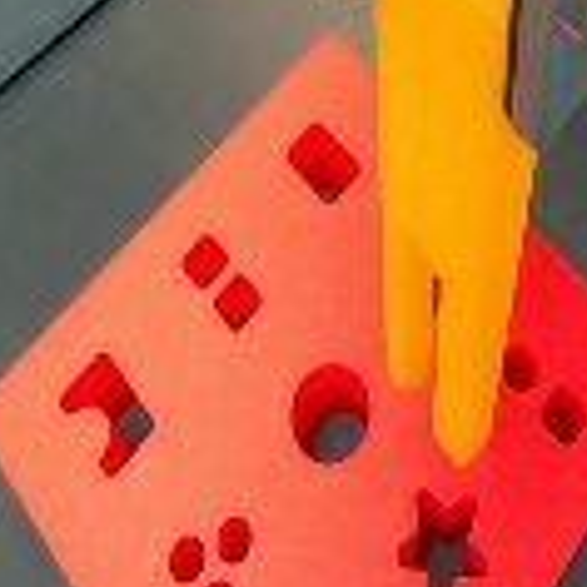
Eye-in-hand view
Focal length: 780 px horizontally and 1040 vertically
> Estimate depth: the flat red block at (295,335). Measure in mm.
Roughly 372 mm.
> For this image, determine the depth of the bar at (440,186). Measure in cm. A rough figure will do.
About 17 cm.
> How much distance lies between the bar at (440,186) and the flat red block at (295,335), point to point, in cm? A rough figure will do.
About 21 cm, straight-line.
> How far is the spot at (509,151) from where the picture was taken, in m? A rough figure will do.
I'd estimate 0.15 m.
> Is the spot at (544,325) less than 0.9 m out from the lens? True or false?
true
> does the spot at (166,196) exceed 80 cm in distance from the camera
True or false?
false
